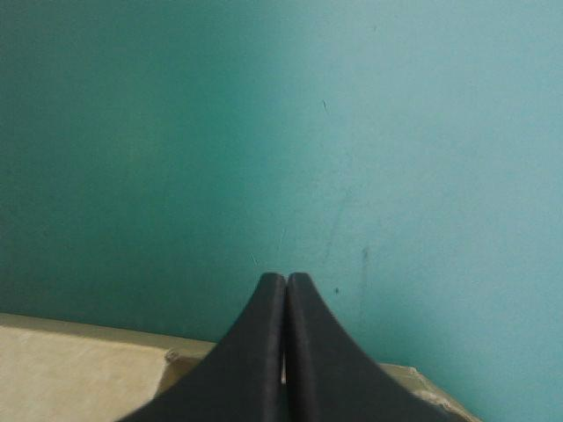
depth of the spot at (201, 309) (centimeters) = 38
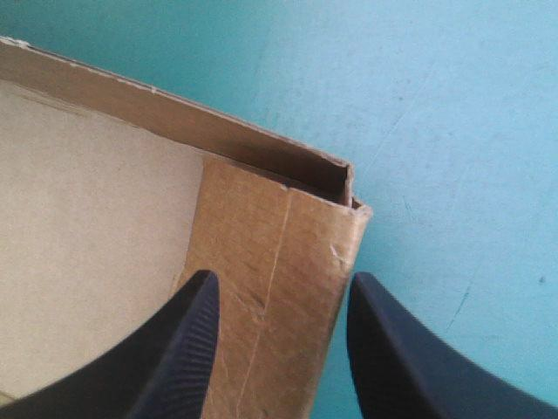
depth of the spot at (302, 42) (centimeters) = 23
